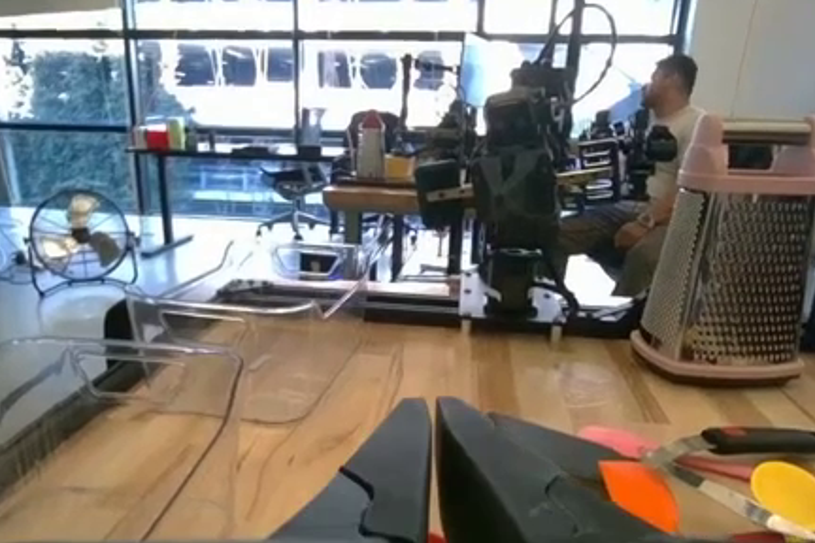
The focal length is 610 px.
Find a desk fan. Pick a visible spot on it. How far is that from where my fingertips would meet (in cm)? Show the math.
Where the fingertips would meet: pixel (434, 426), depth ≈ 11.0 cm
Desk fan: pixel (82, 240), depth ≈ 399.5 cm
Ahead = object depth − fingertip depth = 399.5 − 11.0 = 388.5 cm
Right of the fingertips ≈ -195.2 cm
Down from the fingertips ≈ -53.9 cm
Distance = √(ahead² + right² + down²) = √(388.5² + (-195.2)² + (-53.9)²) = 438.1 cm
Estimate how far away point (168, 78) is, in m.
4.343
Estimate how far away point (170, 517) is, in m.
0.395
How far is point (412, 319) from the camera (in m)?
0.780
